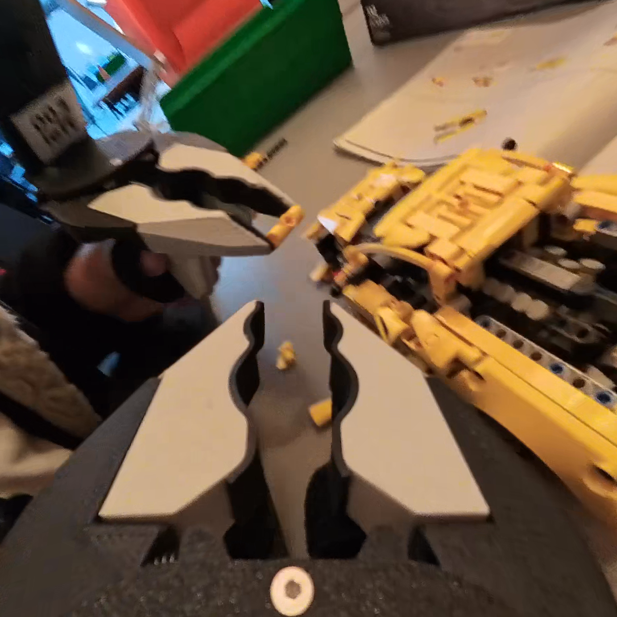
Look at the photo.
Operator: Tell me which of point (140, 149) and the car at (519, 285) sits nearer to the lens.
Robot: The car at (519, 285).
Operator: Which is nearer in depth, point (283, 4) or point (440, 259)?
Robot: Point (440, 259).
Operator: Tell me the distance from the viewpoint to point (167, 286).
Robot: 242 mm.
Operator: How much larger is the depth of point (605, 195) than that of point (494, 580)?
Robot: 113 mm.
Operator: Please tell me the depth of point (388, 137) as seen from the camera.
Robot: 381 mm.
Operator: Could you tell me how far apart the car at (519, 285) and point (388, 137) really are?
Robot: 266 mm.
Operator: Say how far point (283, 4) is from point (605, 195).
Robot: 708 mm.
Operator: What is the Euclidean distance between point (494, 580) and point (167, 286)?
Robot: 234 mm.
